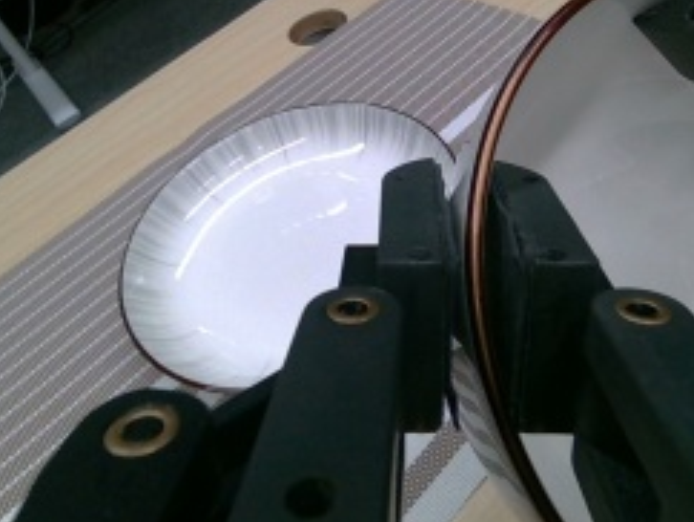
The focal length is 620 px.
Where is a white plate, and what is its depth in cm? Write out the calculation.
Location: (248, 225)
Edges: (149, 357), (376, 106)
Apparent span = sqrt((376 - 149)^2 + (357 - 106)^2) = 338 px
Physical span ≈ 17.9 cm
Depth = focal length * physical span / apparent span = 620 * 17.9 / 338 = 32.8 cm
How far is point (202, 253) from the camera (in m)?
0.346
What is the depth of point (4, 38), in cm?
171.7
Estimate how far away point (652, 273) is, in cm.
14.3
